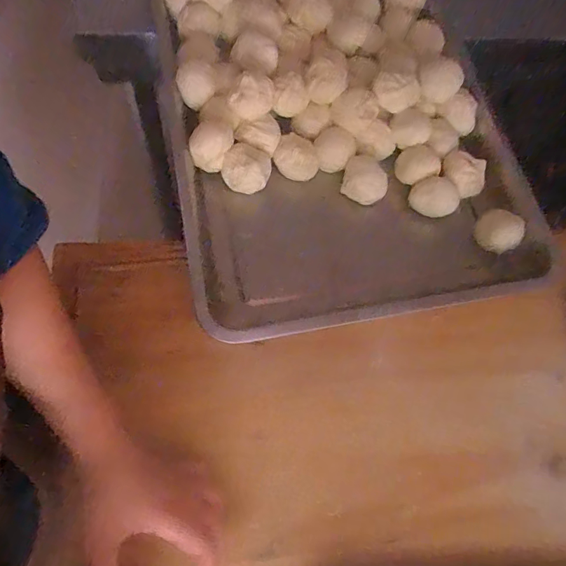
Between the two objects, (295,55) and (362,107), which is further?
(295,55)

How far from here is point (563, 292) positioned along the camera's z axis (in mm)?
525

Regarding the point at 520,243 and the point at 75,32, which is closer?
the point at 520,243

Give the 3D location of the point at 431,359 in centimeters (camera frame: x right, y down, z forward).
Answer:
(16.0, 8.3, 49.0)

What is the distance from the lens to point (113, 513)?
34.2 cm

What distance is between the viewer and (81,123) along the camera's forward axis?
502mm

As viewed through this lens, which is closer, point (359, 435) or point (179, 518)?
point (179, 518)

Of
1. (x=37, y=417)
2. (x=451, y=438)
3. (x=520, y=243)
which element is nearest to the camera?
(x=37, y=417)

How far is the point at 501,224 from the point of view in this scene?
1.705ft

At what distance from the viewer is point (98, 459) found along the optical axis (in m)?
0.350

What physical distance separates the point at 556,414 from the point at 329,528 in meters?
0.275

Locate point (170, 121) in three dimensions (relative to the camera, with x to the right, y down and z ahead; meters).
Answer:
(-0.129, -0.185, 0.520)

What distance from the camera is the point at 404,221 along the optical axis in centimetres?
55.2

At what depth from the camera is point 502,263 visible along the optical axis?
51.2 cm

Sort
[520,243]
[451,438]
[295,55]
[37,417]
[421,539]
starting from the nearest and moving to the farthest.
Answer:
1. [37,417]
2. [421,539]
3. [451,438]
4. [520,243]
5. [295,55]

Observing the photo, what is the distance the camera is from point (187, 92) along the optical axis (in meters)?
0.530

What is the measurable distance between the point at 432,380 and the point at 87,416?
33.6cm

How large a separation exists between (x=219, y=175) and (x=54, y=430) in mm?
306

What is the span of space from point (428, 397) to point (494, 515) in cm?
12.0

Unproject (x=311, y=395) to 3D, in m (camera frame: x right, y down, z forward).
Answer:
(0.030, 0.115, 0.466)

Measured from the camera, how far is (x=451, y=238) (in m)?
0.537

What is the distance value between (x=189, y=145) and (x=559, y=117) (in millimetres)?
443

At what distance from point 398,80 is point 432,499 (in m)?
0.445
